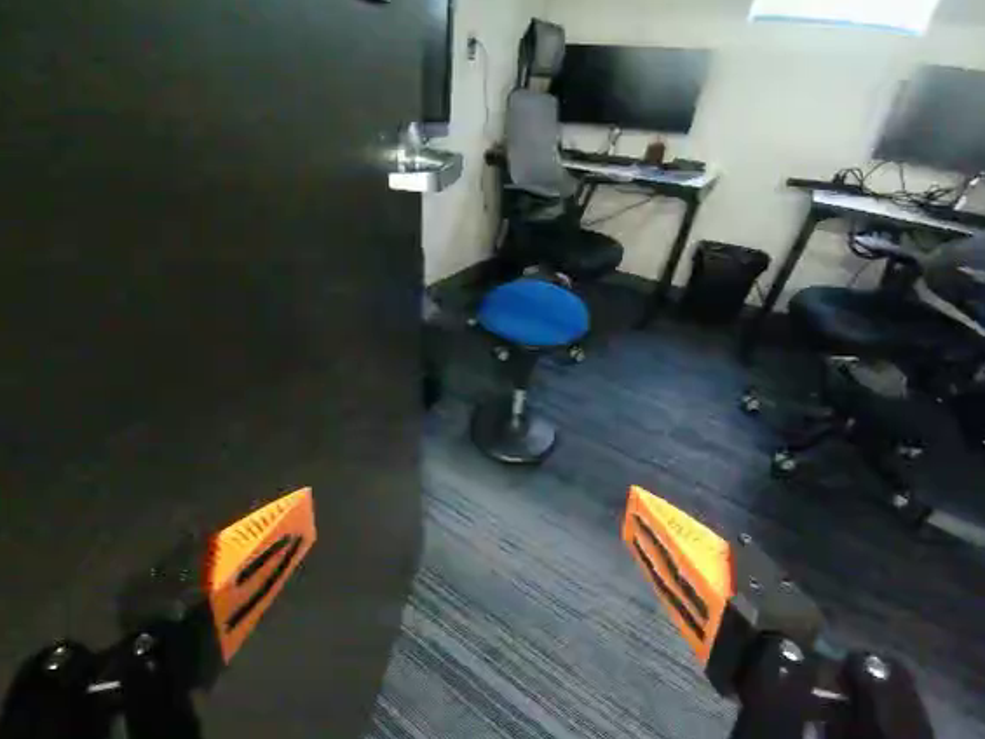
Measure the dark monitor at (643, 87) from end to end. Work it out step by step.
Actual size ≈ 76.4 cm
Opposite edges: (555, 81), (700, 92)
Size in the image = √((700 − 555)² + (92 − 81)²) = 145 px
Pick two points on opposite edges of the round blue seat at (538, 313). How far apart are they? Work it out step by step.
Actual size ≈ 32.2 cm
Opposite edges: (478, 313), (588, 313)
Size in the image = 588 − 478 = 110 px
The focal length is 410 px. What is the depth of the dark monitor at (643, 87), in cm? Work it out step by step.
Distance = focal length × actual size / size in the image = 410 × 76.4 / 145 = 216.0 cm
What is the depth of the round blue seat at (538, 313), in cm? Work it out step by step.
Distance = focal length × actual size / size in the image = 410 × 32.2 / 110 = 120.0 cm
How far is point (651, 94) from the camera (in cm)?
216.9
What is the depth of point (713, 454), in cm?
158.0
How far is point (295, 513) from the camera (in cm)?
17.3
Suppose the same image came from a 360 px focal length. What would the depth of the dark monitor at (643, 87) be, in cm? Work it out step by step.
Distance = focal length × actual size / size in the image = 360 × 76.4 / 145 = 189.7 cm
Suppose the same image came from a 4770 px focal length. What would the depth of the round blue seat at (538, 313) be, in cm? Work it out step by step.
Distance = focal length × actual size / size in the image = 4770 × 32.2 / 110 = 1396.3 cm
